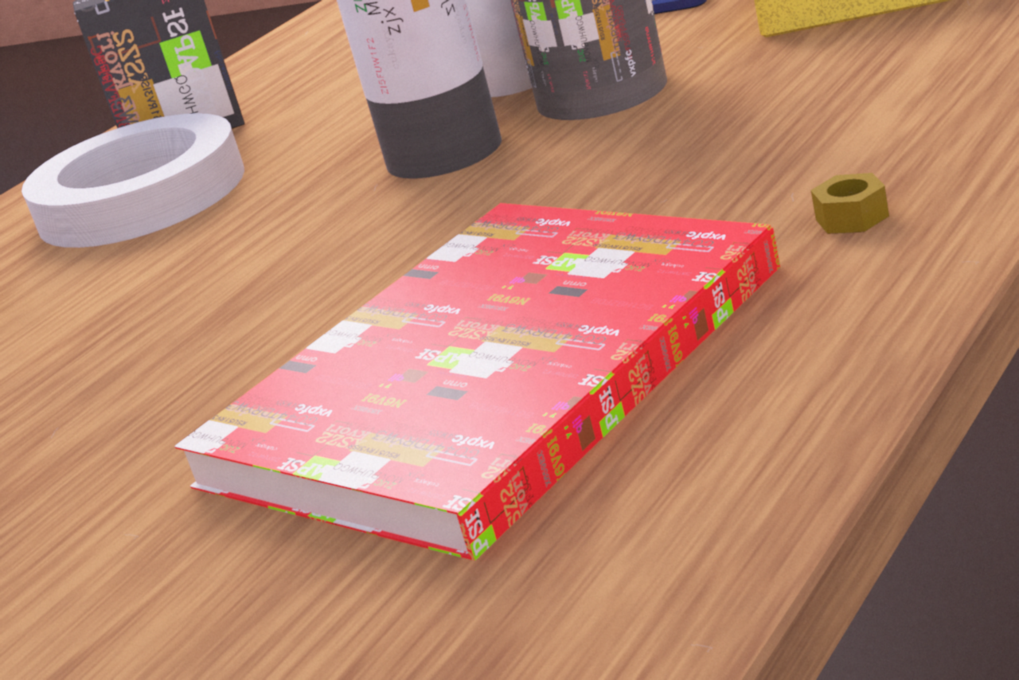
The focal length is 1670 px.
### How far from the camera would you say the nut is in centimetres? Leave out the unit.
64.9

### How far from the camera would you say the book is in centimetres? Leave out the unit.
58.7

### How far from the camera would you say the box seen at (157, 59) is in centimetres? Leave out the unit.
93.4

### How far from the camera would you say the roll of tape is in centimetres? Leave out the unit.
83.4

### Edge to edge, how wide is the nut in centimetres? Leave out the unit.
2.8

